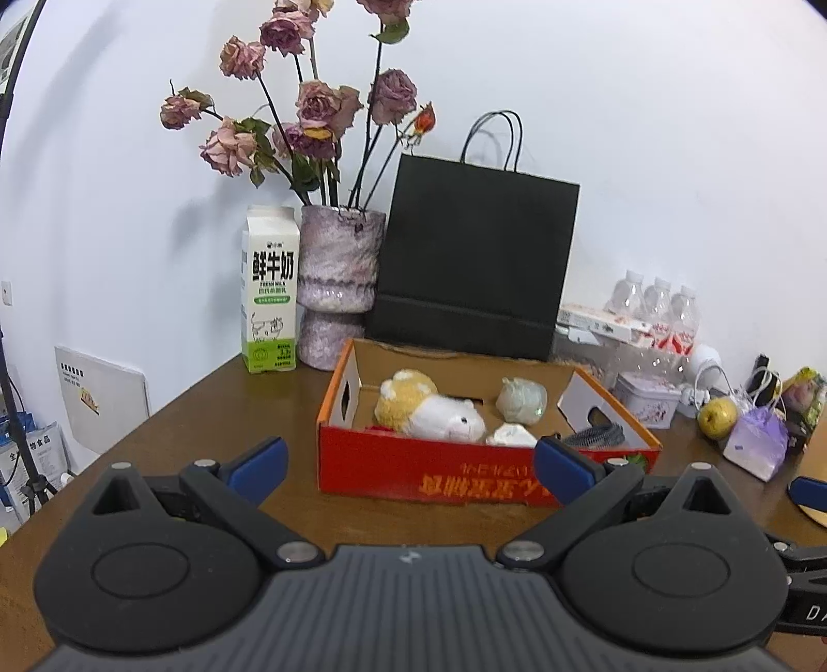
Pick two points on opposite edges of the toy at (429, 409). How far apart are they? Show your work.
Real span ≈ 12.2 cm
Edge pixels: (379, 390), (484, 430)
Span in pixels = √((484 − 379)² + (430 − 390)²) = 112 px
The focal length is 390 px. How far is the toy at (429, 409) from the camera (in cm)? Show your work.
Depth = focal length × real span ÷ span in pixels = 390 × 12.2 ÷ 112 = 42.5 cm
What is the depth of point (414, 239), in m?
0.515
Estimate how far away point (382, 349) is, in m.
0.515
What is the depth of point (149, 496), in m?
0.068
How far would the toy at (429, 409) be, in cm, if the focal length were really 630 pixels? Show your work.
Depth = focal length × real span ÷ span in pixels = 630 × 12.2 ÷ 112 = 68.6 cm
